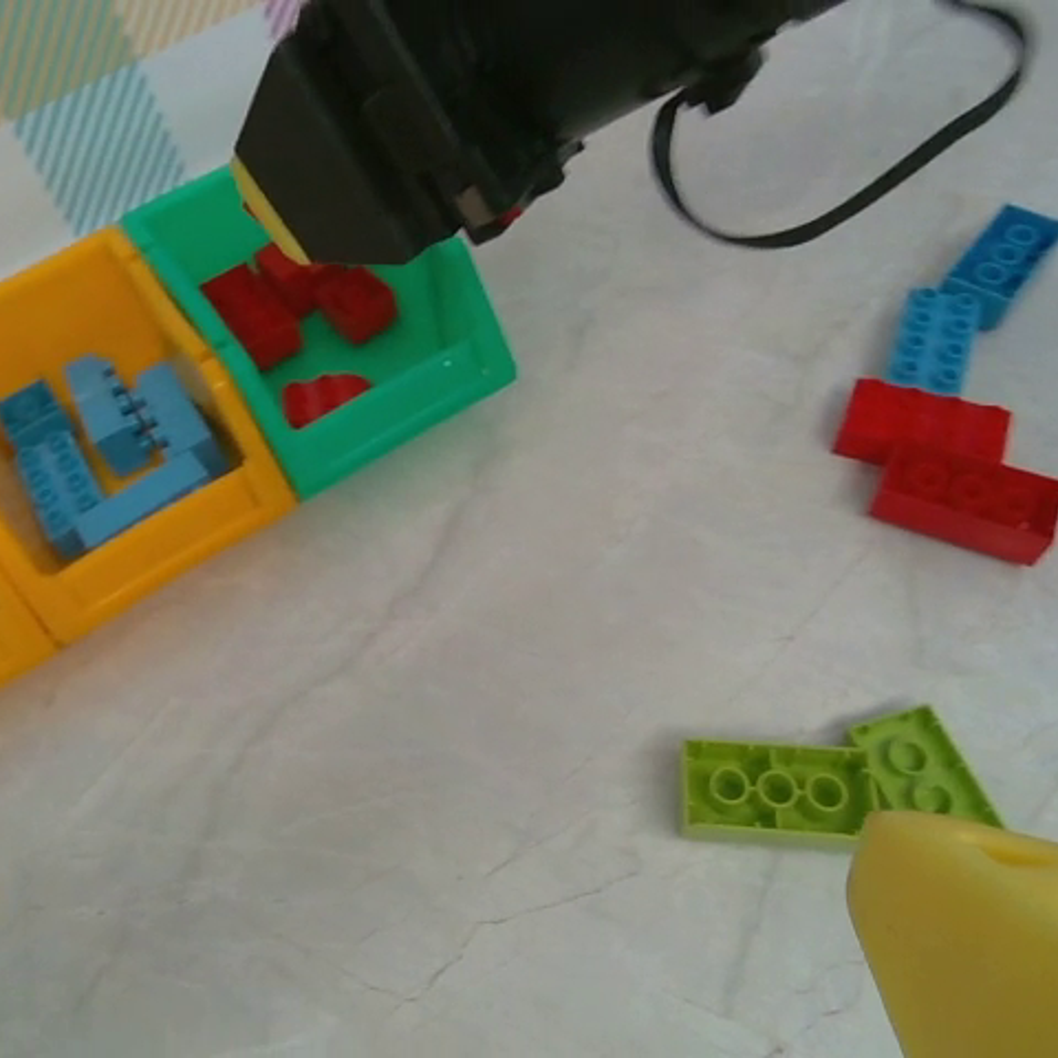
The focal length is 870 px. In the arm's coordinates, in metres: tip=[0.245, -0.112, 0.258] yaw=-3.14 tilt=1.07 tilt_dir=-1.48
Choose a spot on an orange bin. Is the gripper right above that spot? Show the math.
Orange bin: pixel (93, 298)
Spot straight below the gripper: (522, 1041)
Gap right in the image ≈ -0.194 m
Gap up in the image ≈ 0.334 m
Image right, in the arm's axes = (cos(yaw), sin(yaw)) = (cos(-3.14), sin(-3.14)) = (-1.000, -0.002)
Image up, in the arm's axes = (-sin(yaw), cos(yaw)) = (0.002, -1.000)
Move = gap right × image right + gap up × image up = -0.194 × (-1.000, -0.002) + 0.334 × (0.002, -1.000) = (0.195, -0.334) m
Target = tip + move = (0.245, -0.112) + (0.195, -0.334) = (0.440, -0.446) m
Length of the move = √(0.195² + (-0.334)²) = 0.387 m
Lined up (within 0.02 m)? 0.387 ≥ 0.02, so no
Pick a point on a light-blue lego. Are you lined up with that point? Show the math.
Light-blue lego: pixel (992, 270)
Spot straight below the gripper: (522, 1041)
Gap right in the image ≈ 0.248 m
Gap up in the image ≈ 0.311 m
Image right, in the arm's axes = (cos(yaw), sin(yaw)) = (cos(-3.14), sin(-3.14)) = (-1.000, -0.002)
Image up, in the arm's axes = (-sin(yaw), cos(yaw)) = (0.002, -1.000)
Move = gap right × image right + gap up × image up = 0.248 × (-1.000, -0.002) + 0.311 × (0.002, -1.000) = (-0.247, -0.311) m
Target = tip + move = (0.245, -0.112) + (-0.247, -0.311) = (-0.002, -0.423) m
Length of the move = √((-0.247)² + (-0.311)²) = 0.397 m
Lined up (within 0.02 m)? 0.397 ≥ 0.02, so no
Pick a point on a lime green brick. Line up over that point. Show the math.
Lime green brick: pixel (779, 794)
Spot straight below the gripper: (522, 1041)
Gap right in the image ≈ 0.097 m
Gap up in the image ≈ 0.074 m
Image right, in the arm's axes = (cos(yaw), sin(yaw)) = (cos(-3.14), sin(-3.14)) = (-1.000, -0.002)
Image up, in the arm's axes = (-sin(yaw), cos(yaw)) = (0.002, -1.000)
Move = gap right × image right + gap up × image up = 0.097 × (-1.000, -0.002) + 0.074 × (0.002, -1.000) = (-0.097, -0.074) m
Target = tip + move = (0.245, -0.112) + (-0.097, -0.074) = (0.148, -0.186) m
Length of the move = √((-0.097)² + (-0.074)²) = 0.122 m
Lined up before the move (within 0.02 m)? 0.122 ≥ 0.02, so no
